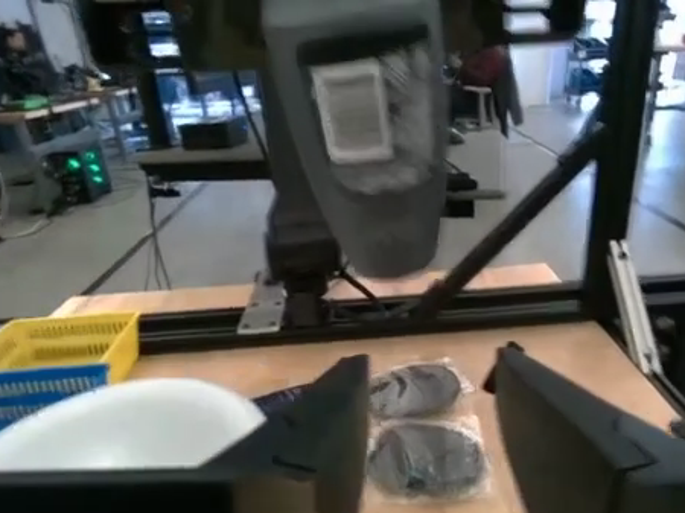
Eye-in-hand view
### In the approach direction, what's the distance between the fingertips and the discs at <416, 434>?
264 mm.

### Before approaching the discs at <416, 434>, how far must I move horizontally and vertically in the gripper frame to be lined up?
18 mm right, 221 mm down.

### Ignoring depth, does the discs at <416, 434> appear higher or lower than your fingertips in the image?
Lower.

